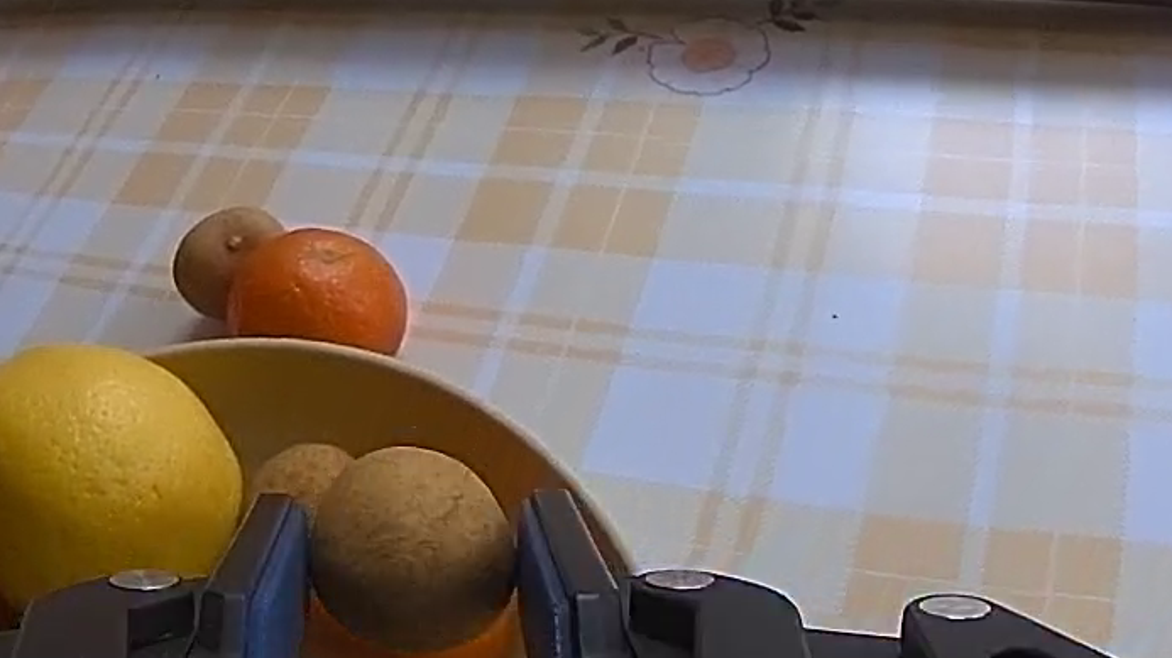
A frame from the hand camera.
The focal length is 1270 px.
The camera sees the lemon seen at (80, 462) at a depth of 211 millimetres.
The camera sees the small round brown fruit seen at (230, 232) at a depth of 283 millimetres.
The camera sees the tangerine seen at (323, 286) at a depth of 258 millimetres.
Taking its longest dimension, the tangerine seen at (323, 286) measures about 36 millimetres.
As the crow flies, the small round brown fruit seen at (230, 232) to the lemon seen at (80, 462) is 83 millimetres.
